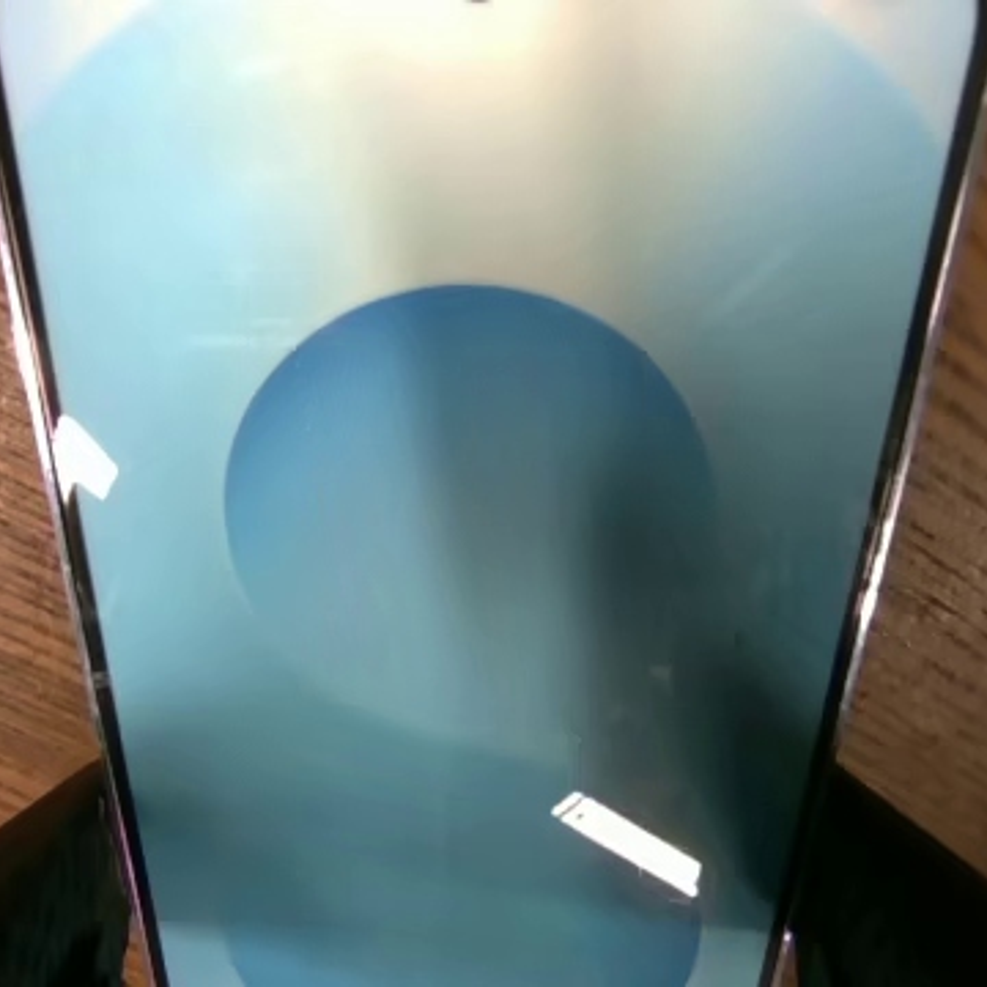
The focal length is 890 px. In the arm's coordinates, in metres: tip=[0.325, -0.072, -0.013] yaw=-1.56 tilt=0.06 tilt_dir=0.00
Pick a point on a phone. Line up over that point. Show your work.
Phone: pixel (475, 264)
Spot straight below the gripper: (464, 812)
Offset right in the image ≈ 0.001 m
Offset up in the image ≈ 0.057 m
Image right, in the arm's axes = (cos(yaw), sin(yaw)) = (cos(-1.56), sin(-1.56)) = (0.011, -1.000)
Image up, in the arm's axes = (-sin(yaw), cos(yaw)) = (1.000, 0.011)
Move = offset right * image right + offset up * image up = 0.001 * (0.011, -1.000) + 0.057 * (1.000, 0.011) = (0.057, 0.000) m
Goal = tip + move = (0.325, -0.072) + (0.057, 0.000) = (0.382, -0.072) m
Distance to move = sqrt(0.057^2 + 0.000^2) = 0.057 m
Lined up before the move (within 0.02 m)? 0.057 >= 0.02, so no
